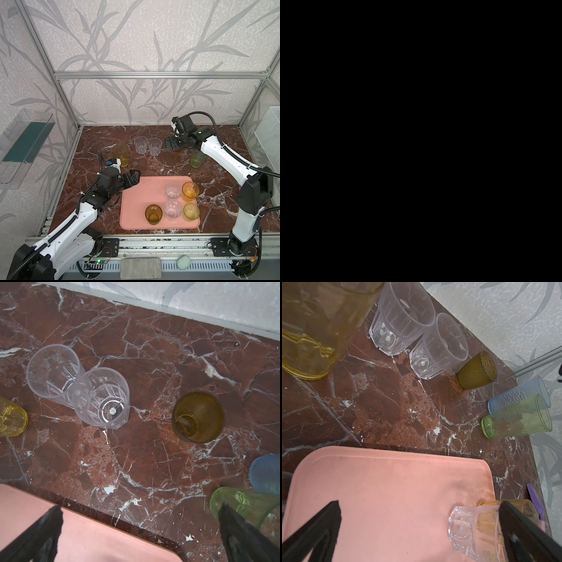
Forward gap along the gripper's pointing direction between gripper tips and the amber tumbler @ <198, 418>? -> 20.8 cm
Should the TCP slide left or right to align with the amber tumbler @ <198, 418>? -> right
